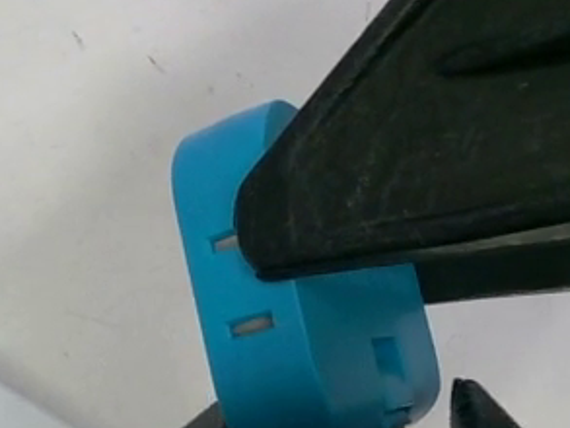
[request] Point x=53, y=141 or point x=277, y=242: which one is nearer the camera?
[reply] point x=277, y=242
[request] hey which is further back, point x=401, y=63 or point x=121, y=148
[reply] point x=121, y=148
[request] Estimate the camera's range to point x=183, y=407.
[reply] 12.4 inches
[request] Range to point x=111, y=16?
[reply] 16.0 inches
